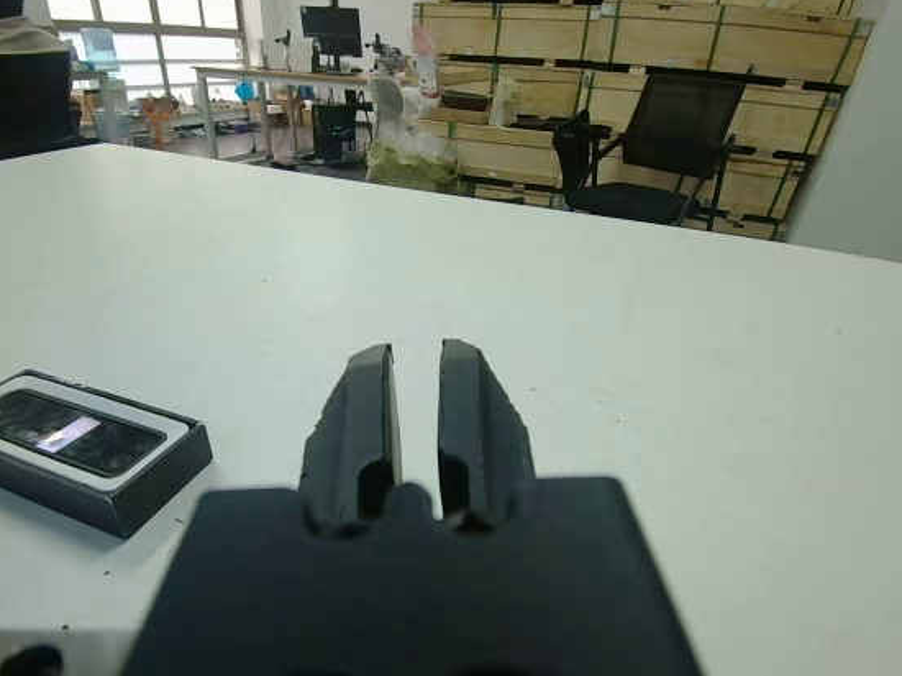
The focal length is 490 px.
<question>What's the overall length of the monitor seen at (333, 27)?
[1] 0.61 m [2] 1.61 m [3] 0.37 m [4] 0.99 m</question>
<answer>[3]</answer>
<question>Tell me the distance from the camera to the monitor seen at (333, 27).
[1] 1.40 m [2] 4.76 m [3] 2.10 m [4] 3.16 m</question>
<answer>[4]</answer>
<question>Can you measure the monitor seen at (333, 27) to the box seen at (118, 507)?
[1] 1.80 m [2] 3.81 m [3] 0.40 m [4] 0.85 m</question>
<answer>[2]</answer>
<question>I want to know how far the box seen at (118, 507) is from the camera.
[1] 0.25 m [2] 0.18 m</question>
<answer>[2]</answer>
